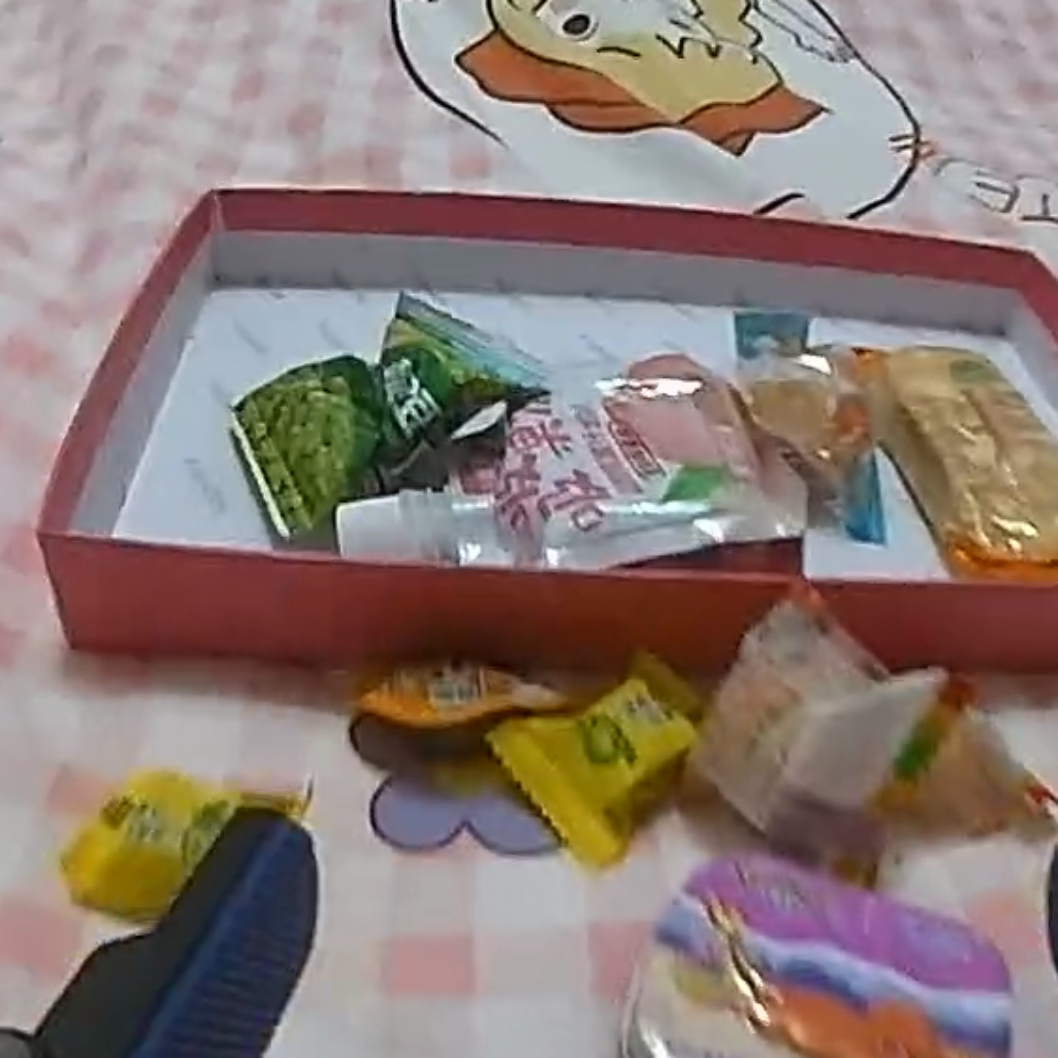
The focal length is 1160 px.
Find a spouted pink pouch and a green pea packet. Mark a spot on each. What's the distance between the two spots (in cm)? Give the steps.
Spouted pink pouch: at (593, 488), depth ≈ 24.4 cm
Green pea packet: at (320, 441), depth ≈ 25.9 cm
Offset across the image ≈ 6.6 cm
Depth offset = 25.9 - 24.4 = 1.5 cm
Straight-line distance = √(offset across the image² + depth offset²) = √(6.6² + 1.5²) = 6.8 cm
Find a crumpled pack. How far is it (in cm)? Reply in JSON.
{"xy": [857, 742], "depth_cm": 18.9}
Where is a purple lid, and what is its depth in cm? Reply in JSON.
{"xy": [819, 1015], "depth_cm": 15.9}
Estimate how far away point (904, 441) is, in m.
0.314
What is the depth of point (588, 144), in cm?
46.7
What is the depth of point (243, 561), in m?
0.212
